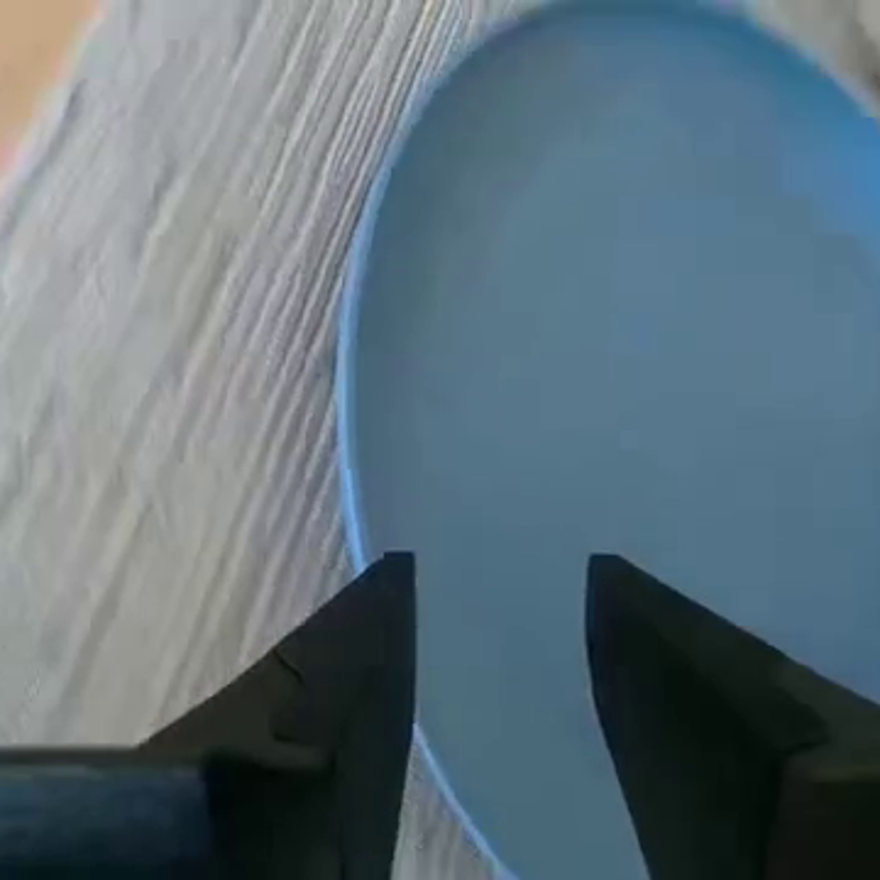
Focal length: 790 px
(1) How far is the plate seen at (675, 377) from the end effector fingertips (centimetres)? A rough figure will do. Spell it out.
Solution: thirteen centimetres
